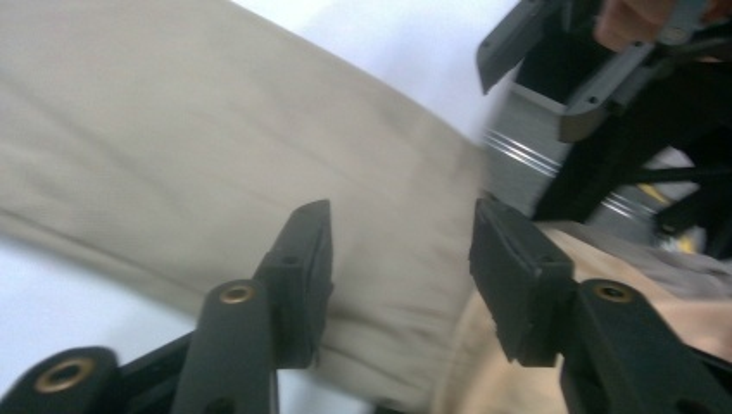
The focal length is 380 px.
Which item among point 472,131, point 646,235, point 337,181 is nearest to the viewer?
point 337,181

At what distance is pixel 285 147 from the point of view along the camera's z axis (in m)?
0.196

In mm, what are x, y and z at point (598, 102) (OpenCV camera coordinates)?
(88, -40, 140)

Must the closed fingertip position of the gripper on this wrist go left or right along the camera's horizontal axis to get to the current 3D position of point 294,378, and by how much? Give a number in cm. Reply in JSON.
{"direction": "left", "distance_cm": 3.8}

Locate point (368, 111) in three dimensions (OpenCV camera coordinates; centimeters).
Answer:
(0.1, -5.8, 22.7)

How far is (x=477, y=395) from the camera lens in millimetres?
214

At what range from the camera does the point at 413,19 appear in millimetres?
299

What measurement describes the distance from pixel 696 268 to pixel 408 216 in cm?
37.1

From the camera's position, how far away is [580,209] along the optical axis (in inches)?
17.41

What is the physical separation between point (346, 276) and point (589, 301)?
0.116 meters

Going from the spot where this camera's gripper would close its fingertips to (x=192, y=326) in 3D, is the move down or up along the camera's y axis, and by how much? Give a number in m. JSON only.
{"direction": "down", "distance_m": 0.038}

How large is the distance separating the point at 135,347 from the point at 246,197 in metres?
0.074

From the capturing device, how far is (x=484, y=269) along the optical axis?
0.093m

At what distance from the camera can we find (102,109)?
0.582 feet

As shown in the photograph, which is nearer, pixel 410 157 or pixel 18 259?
pixel 18 259

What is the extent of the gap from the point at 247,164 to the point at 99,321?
0.292 ft

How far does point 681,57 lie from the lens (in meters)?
0.148

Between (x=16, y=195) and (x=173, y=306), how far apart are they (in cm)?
7.6

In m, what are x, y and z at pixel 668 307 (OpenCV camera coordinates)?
(0.226, 0.075, 0.277)

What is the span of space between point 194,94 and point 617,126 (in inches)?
14.56

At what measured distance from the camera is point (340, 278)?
0.168 m

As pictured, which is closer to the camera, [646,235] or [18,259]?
[18,259]

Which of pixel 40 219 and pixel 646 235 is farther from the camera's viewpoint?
pixel 646 235

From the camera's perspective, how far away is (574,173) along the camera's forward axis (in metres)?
0.422

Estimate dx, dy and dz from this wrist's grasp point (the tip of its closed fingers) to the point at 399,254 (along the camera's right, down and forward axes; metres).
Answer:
(0.007, 0.016, 0.071)

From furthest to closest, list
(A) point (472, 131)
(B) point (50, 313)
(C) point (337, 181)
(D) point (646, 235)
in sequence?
1. (D) point (646, 235)
2. (A) point (472, 131)
3. (C) point (337, 181)
4. (B) point (50, 313)

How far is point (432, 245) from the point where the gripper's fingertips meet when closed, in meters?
0.085
